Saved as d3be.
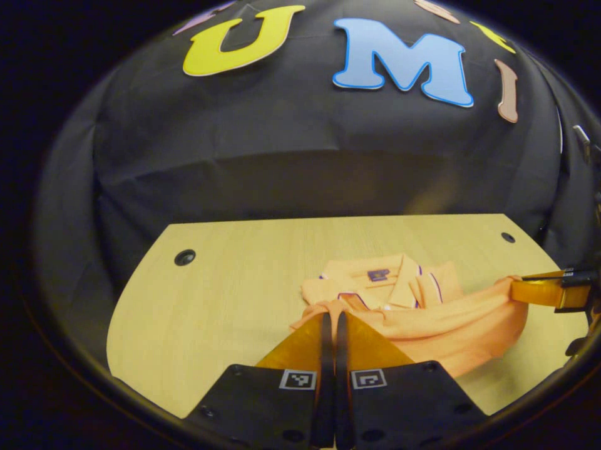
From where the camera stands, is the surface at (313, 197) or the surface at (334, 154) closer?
The surface at (334, 154)
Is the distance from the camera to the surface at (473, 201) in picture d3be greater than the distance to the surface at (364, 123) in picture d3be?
Yes
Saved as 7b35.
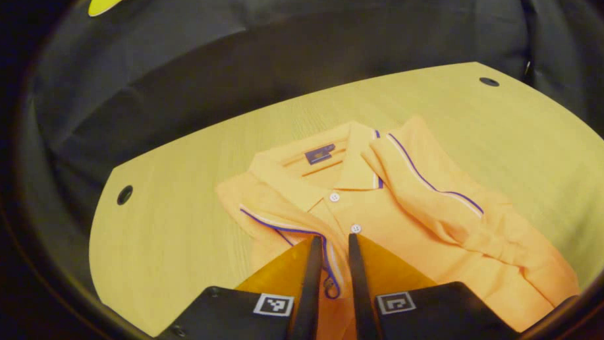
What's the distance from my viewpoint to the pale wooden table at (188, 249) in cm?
Approx. 20.0 centimetres
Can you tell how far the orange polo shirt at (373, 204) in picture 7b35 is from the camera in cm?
Approx. 19.0 centimetres
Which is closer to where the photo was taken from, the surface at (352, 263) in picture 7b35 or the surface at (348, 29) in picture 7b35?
The surface at (352, 263) in picture 7b35
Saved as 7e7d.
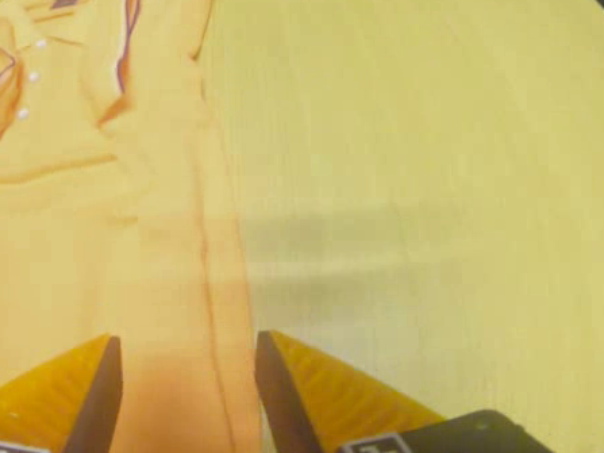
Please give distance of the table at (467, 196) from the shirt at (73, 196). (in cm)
Approx. 24.2 centimetres
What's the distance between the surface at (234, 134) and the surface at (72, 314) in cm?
Approx. 15.9 centimetres
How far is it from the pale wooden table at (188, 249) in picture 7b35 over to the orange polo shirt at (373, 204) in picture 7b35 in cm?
Approx. 20.9 centimetres
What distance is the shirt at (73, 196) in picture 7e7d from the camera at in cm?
Approx. 23.5 centimetres
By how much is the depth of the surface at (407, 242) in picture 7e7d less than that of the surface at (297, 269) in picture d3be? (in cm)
11.8 centimetres
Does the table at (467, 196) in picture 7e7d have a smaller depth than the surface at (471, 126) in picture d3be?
Yes
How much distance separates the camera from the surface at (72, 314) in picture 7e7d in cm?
Approx. 20.7 centimetres
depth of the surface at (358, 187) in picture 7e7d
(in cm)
Approx. 25.7 centimetres
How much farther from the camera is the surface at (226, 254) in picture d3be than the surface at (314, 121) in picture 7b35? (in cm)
8.0 centimetres
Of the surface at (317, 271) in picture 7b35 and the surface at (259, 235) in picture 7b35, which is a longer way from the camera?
The surface at (259, 235) in picture 7b35
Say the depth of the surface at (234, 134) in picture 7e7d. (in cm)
Approx. 26.9 centimetres
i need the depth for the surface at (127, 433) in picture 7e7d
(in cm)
Approx. 18.5 centimetres
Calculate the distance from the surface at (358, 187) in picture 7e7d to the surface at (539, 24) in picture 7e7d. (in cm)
Approx. 29.2 centimetres
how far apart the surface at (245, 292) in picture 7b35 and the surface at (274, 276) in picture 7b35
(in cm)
Approx. 2.4 centimetres
